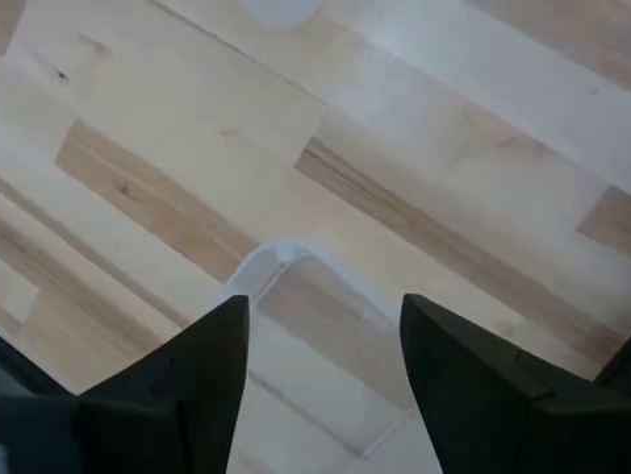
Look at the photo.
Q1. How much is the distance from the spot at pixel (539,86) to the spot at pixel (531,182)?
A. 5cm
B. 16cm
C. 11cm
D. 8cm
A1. A

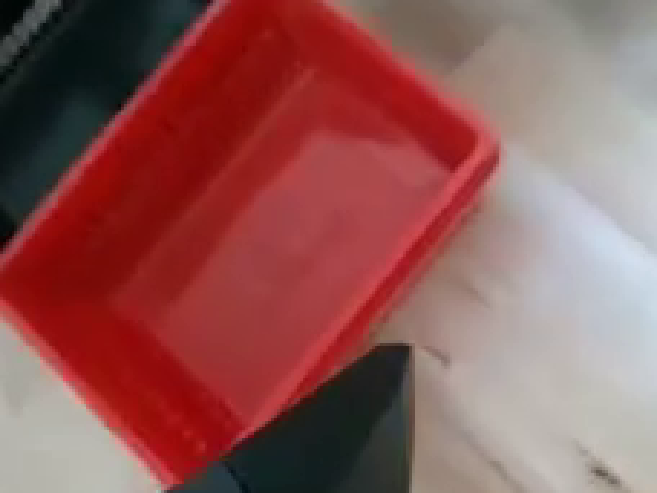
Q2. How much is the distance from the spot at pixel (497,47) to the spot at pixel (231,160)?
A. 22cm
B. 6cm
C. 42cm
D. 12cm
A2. D

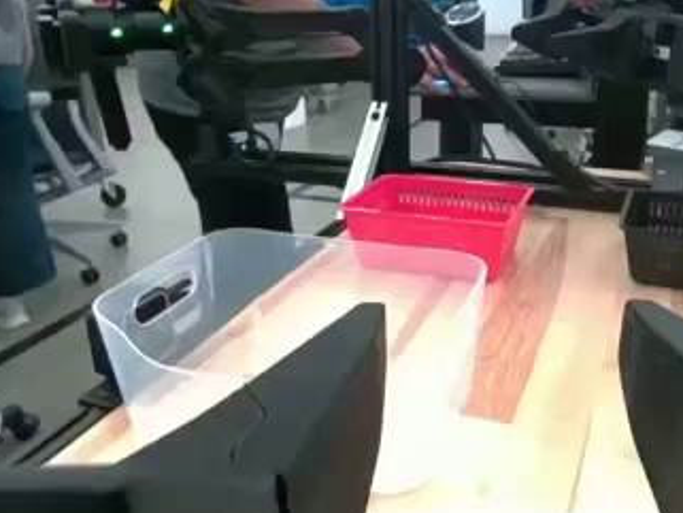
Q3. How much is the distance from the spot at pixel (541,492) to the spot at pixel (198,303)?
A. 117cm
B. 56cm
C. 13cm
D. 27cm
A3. D

